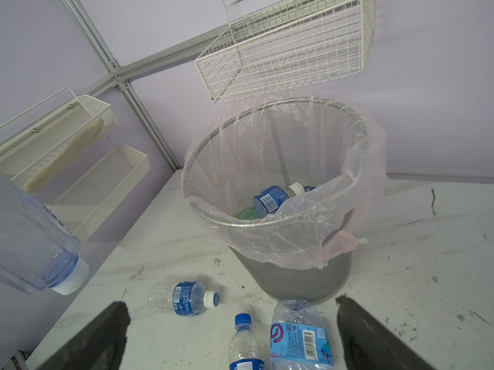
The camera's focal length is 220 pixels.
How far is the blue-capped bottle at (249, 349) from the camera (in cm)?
36.1
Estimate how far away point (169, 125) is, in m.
0.844
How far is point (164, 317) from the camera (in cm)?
50.9
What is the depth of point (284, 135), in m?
0.427
